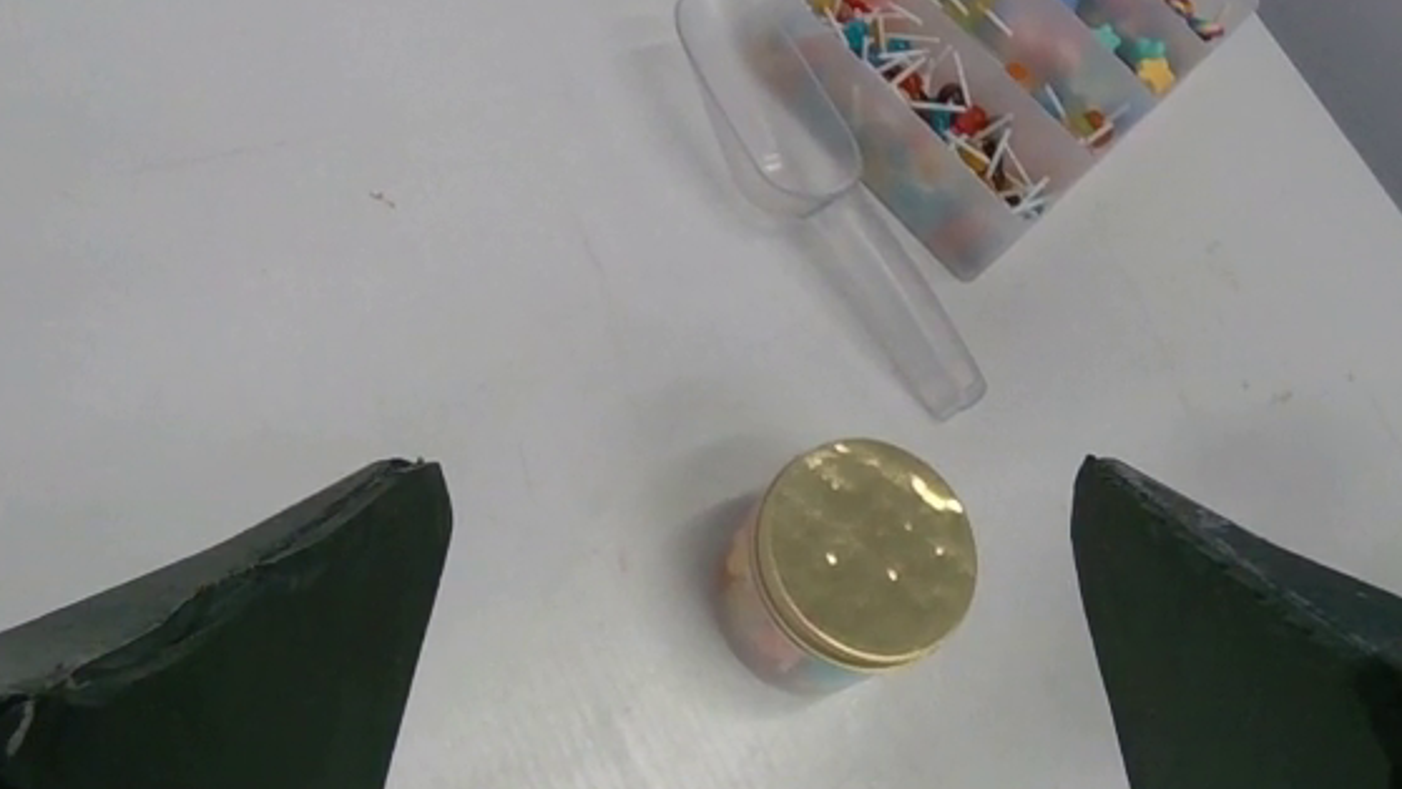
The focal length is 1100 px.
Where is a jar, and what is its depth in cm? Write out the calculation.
Pixel: (847, 576)
Endpoints: (753, 664), (939, 477)
Size in the image = √((939 − 753)² + (664 − 477)²) = 264 px
True size ≈ 9.9 cm
Distance from the camera = focal length × true size / size in the image = 1100 × 9.9 / 264 = 41.2 cm
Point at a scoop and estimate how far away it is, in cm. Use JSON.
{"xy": [790, 149], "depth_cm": 55.1}
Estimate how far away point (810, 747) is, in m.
0.421
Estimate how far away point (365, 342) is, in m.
0.431
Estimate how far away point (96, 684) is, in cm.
7.4
